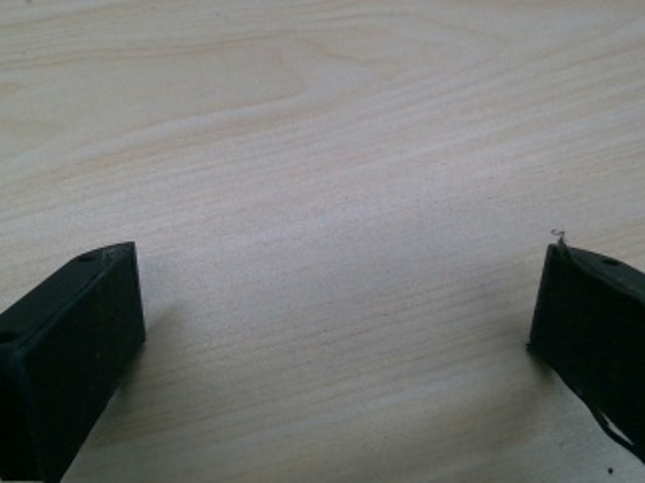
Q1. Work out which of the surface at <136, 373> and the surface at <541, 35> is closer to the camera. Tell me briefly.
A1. The surface at <136, 373> is closer.

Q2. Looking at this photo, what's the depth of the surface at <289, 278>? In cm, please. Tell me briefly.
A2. That's 11.2 cm.

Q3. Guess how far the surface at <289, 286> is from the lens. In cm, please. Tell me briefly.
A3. 11.1 cm.

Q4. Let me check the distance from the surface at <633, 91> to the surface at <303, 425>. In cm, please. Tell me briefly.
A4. That's roughly 14.1 cm.

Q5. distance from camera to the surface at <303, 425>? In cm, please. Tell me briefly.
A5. The depth is 9.8 cm.

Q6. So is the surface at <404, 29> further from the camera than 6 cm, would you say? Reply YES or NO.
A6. YES.

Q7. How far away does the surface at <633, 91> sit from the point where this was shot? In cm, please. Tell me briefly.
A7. Depth: 14.1 cm.

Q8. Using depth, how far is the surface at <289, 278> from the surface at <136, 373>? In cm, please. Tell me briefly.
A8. roughly 4.4 cm

